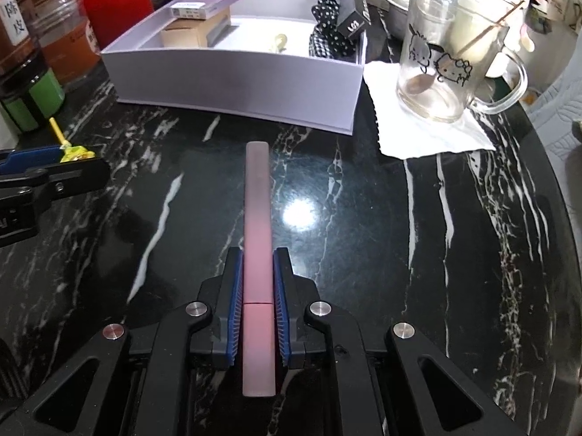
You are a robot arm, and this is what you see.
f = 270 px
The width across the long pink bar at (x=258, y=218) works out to 12 millimeters.
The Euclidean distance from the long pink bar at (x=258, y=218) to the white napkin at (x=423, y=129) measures 163 millimeters.
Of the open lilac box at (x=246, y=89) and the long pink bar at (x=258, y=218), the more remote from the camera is the open lilac box.
